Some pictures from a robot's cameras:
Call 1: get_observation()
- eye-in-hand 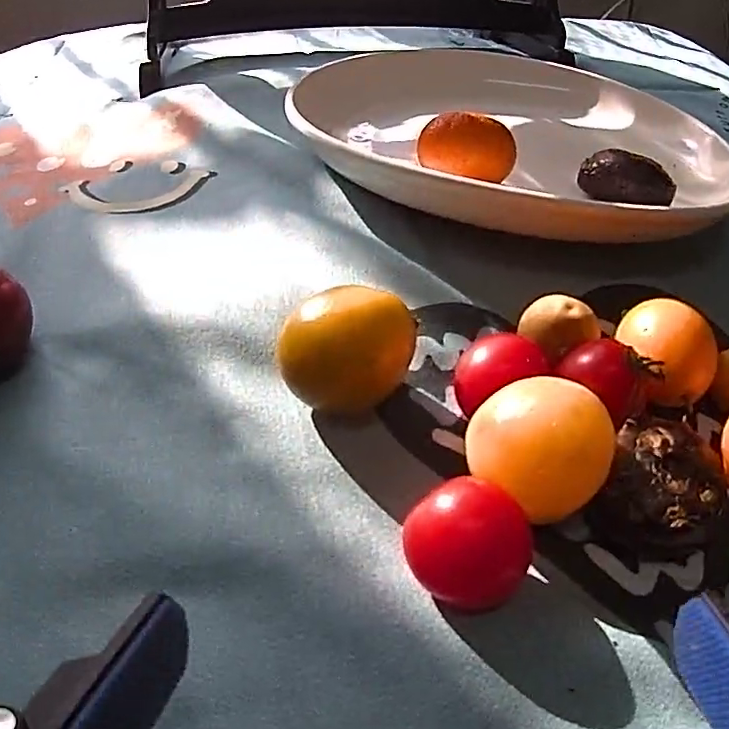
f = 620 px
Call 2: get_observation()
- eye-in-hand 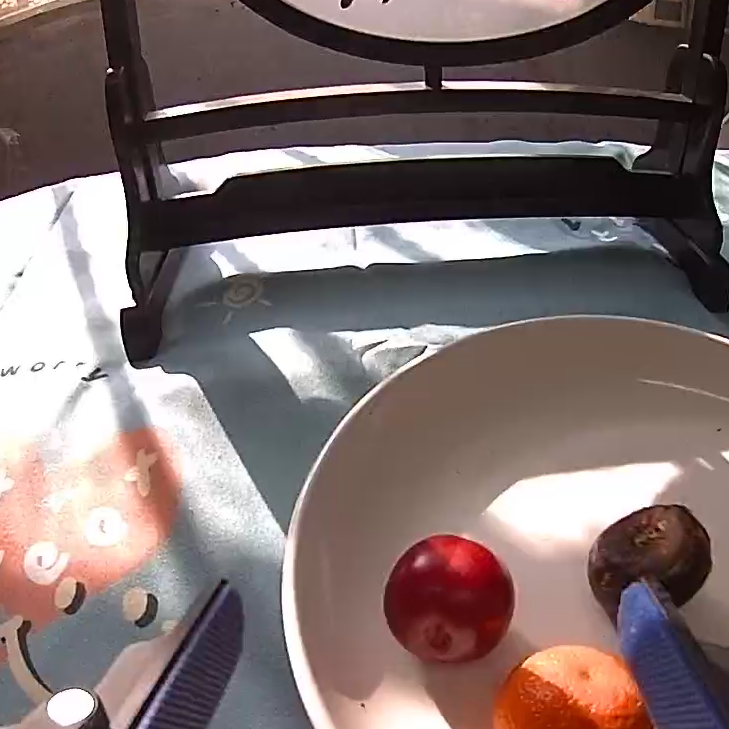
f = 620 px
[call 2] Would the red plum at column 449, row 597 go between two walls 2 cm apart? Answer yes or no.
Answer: No
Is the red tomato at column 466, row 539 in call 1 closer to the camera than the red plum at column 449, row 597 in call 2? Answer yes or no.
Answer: Yes
